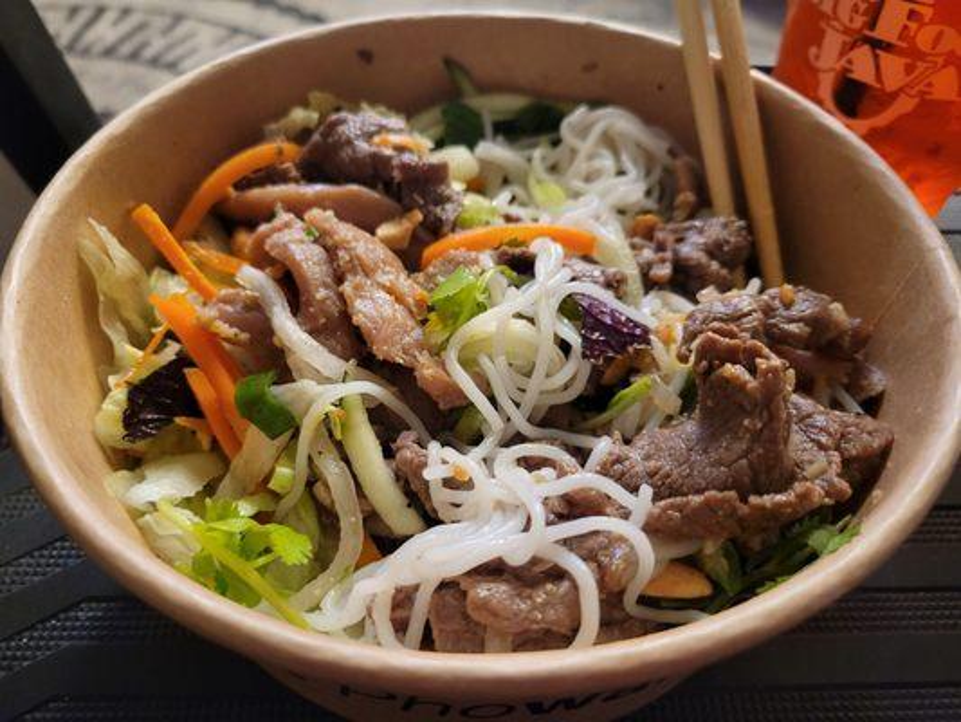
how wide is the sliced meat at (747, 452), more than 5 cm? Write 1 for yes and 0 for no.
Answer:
0
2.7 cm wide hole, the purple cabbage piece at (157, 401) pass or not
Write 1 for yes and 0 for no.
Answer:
1
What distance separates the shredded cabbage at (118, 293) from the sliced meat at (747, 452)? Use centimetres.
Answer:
roughly 12.9 cm
